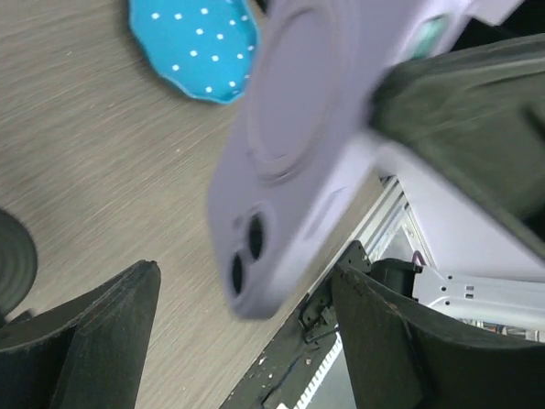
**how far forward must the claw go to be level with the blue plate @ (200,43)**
Depth-wise, along the approach, the blue plate lies in front of the fingers by 401 millimetres.

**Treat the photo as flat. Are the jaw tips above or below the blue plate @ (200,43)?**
In the photo, the jaw tips are below the blue plate @ (200,43).

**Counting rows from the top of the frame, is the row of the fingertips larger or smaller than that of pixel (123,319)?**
The row number is smaller for the fingertips.

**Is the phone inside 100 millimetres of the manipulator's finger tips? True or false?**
True.

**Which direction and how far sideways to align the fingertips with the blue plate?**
To be in line with the blue plate, the fingertips should slide 63 millimetres to the left.

